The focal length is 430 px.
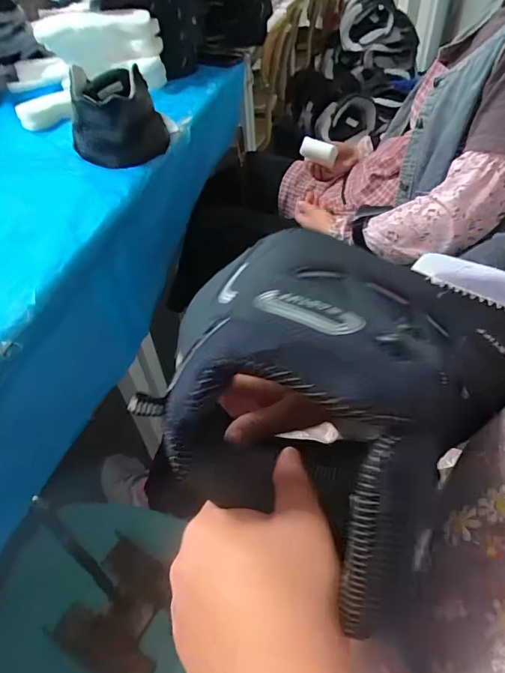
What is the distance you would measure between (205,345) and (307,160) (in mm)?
941

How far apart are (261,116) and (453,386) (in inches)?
72.63

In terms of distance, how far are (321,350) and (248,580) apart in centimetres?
10.0

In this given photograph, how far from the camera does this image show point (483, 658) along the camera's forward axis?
0.587 ft

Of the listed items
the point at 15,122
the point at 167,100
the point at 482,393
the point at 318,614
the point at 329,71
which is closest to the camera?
the point at 318,614

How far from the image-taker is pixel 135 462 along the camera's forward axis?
1.11 metres

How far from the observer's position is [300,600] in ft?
0.57

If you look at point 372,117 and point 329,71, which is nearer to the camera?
point 372,117

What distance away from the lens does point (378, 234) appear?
73.4cm

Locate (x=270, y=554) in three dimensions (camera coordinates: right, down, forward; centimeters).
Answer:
(0.8, 9.5, 18.6)

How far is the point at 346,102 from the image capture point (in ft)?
5.73

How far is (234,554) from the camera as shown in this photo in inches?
7.24

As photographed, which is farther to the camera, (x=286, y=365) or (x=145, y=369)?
(x=145, y=369)

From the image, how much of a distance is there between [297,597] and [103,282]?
56.6 cm

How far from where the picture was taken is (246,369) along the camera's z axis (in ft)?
0.59

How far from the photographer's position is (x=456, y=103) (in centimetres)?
67.5

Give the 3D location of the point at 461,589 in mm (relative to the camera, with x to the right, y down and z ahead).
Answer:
(100, 121, 203)

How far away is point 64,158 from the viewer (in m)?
0.80

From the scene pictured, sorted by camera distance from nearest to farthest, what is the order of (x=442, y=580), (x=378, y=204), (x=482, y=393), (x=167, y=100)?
(x=442, y=580)
(x=482, y=393)
(x=378, y=204)
(x=167, y=100)

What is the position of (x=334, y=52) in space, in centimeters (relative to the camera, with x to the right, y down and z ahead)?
(46.9, -162.1, 243.6)

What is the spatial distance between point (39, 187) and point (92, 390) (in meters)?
0.35

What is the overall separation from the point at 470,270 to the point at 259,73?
1642 millimetres

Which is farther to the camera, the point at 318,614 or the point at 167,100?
the point at 167,100
